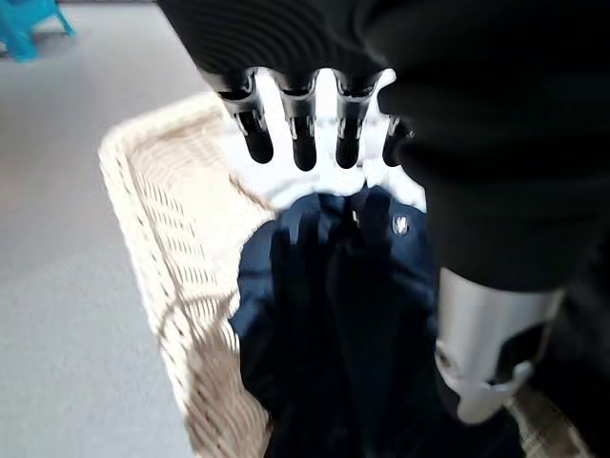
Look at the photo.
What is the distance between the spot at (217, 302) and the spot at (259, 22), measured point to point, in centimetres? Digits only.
18.5

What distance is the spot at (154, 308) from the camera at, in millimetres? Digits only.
183

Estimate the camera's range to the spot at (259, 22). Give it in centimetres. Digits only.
6.6

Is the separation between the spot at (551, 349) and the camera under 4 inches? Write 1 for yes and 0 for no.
0

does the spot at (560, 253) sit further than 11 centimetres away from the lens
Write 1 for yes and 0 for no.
0

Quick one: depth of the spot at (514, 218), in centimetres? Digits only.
5.0

